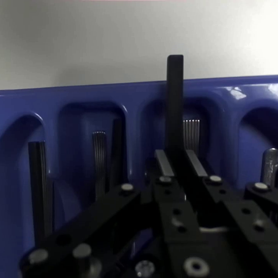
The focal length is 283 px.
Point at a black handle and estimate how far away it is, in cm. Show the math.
Location: (175, 100)
Opposite edges: (174, 55), (174, 149)
Apparent size = 149 - 55 = 94 px
True size ≈ 5.7 cm
Depth = focal length · true size / apparent size = 283 · 5.7 / 94 = 17.2 cm
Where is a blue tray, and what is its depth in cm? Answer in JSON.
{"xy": [12, 98], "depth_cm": 22.9}
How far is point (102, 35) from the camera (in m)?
0.26
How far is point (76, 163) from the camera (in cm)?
25.0
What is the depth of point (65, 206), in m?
0.26
